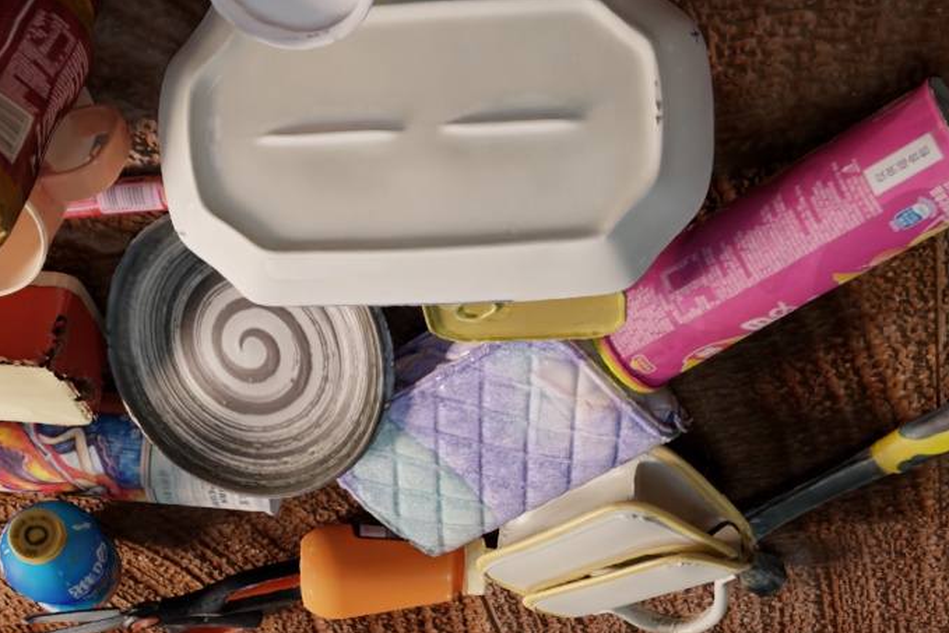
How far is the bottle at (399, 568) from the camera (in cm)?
90.0
